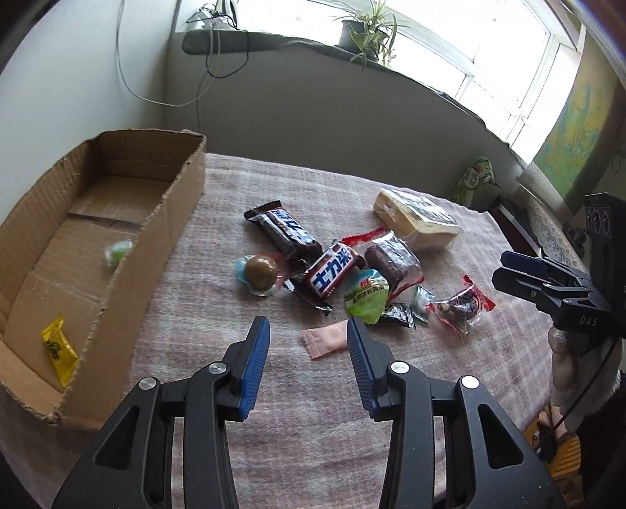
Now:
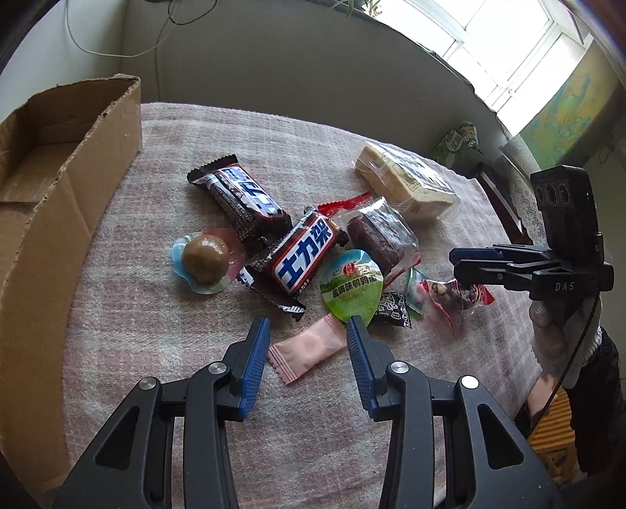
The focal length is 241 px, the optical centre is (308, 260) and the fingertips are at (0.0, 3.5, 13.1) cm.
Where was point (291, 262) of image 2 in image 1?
[322, 275]
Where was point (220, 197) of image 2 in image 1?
[270, 230]
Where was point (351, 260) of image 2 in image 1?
[366, 277]
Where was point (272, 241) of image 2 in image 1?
[308, 262]
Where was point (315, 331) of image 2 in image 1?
[338, 326]
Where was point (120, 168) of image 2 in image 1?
[191, 205]
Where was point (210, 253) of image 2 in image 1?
[265, 267]
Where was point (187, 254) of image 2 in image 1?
[248, 267]
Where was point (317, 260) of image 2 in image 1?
[340, 275]
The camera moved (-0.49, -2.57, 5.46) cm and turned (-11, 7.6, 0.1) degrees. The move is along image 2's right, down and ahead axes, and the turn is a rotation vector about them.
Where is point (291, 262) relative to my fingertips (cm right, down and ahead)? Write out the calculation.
In image 1: (322, 275)
Lens distortion: small
With the camera's turn undone = (322, 275) rotated by (11, -7.6, -0.1) degrees = (290, 228)
Disparity in y = 228 - 262 = -34 px
Pixels from centre = 228 - 260 = -32 px
Depth = (focal length · move down - pixels from centre · move ahead) / disparity = (241 · (-2.57) - (-32) · 5.46) / (-34) = (-619.37 - (-174.72)) / (-34) = -444.65 / (-34) = 13.1 cm
Right of the camera = (x - centre x) · depth / focal length = (291 - 308) · 13.1 / 241 = -0.9 cm
Down from the camera = (y - centre y) · depth / focal length = (262 - 260) · 13.1 / 241 = 0.1 cm
Offset = (right, down, depth) - fingertips = (-0.9, 0.1, 13.1) - (0.0, 3.5, 13.1) = (-0.9, -3.4, 0.0) cm
Between the fingers? no
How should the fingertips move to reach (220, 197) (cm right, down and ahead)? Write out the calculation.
In image 1: (270, 230)
Lens distortion: too large to triangulate
Depth ≈ 14.0 cm
Right of the camera ≈ -5.5 cm
Down from the camera ≈ -4.0 cm
Offset = (right, down, depth) - fingertips = (-5.5, -4.0, 14.0) - (0.0, 3.5, 13.1) = (-5.5, -7.5, 0.9) cm
Between the fingers? no
